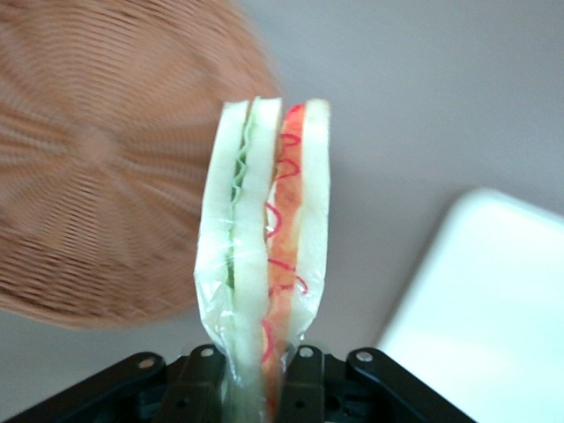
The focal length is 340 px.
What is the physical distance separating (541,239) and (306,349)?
1.068ft

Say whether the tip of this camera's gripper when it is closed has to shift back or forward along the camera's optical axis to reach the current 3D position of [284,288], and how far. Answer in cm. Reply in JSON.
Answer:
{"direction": "back", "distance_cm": 5.2}

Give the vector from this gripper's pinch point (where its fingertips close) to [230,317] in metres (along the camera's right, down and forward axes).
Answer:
(-0.005, -0.020, -0.053)

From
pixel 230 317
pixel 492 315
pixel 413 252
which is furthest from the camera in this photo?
pixel 492 315

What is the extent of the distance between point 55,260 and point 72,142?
0.106 metres

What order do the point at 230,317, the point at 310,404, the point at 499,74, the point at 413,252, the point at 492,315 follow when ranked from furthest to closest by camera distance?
the point at 492,315 → the point at 413,252 → the point at 499,74 → the point at 230,317 → the point at 310,404

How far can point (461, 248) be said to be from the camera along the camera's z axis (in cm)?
33.2

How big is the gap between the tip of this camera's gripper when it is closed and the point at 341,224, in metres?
0.176

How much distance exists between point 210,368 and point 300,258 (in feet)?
0.149

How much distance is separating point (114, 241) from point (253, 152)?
234 mm

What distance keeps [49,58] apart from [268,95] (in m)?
0.173

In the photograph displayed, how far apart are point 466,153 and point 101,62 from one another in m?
0.313

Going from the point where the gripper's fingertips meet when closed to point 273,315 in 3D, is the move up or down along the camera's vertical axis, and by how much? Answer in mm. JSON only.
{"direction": "up", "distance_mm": 21}

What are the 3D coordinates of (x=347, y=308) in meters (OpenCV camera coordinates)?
(0.065, 0.095, 0.351)

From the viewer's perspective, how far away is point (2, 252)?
0.285 m

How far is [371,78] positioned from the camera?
11.06 inches

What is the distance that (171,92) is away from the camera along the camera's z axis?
0.269m

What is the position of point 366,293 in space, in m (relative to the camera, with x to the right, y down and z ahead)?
(0.083, 0.079, 0.346)

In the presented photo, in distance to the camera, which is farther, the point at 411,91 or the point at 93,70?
the point at 411,91

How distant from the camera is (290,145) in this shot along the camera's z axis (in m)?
0.125

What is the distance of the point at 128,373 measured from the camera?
0.345 feet

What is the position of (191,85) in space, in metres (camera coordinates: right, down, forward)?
(-0.073, -0.102, 0.268)

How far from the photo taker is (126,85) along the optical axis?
0.266 metres

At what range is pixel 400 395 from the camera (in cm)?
9.4

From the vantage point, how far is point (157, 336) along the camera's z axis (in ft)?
1.147

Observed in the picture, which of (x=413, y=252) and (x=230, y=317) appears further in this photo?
(x=413, y=252)

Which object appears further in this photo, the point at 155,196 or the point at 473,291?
the point at 473,291
